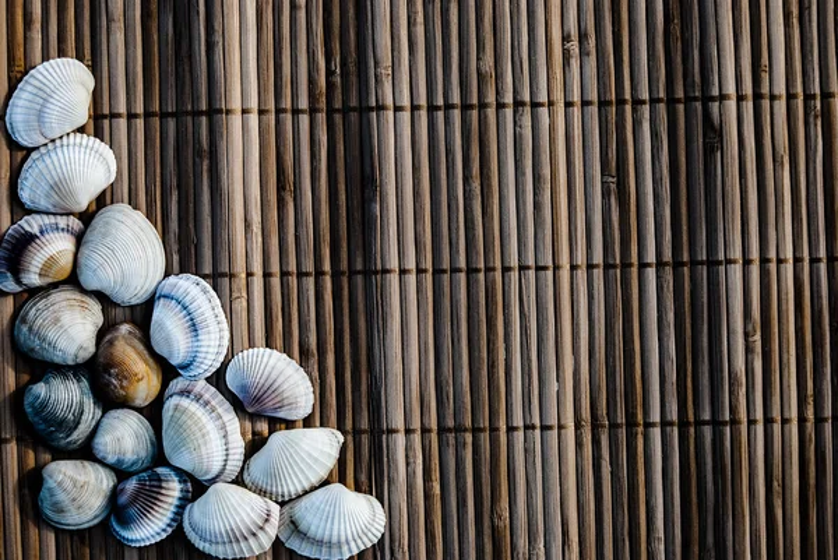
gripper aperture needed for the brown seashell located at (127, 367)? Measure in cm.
1.8 cm
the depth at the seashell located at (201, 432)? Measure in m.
0.430 m
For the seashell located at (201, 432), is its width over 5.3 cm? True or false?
false
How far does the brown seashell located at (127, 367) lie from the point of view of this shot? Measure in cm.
43.1 cm
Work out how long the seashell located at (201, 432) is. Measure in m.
0.032 m
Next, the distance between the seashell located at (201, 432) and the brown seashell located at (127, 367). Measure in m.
0.028 m
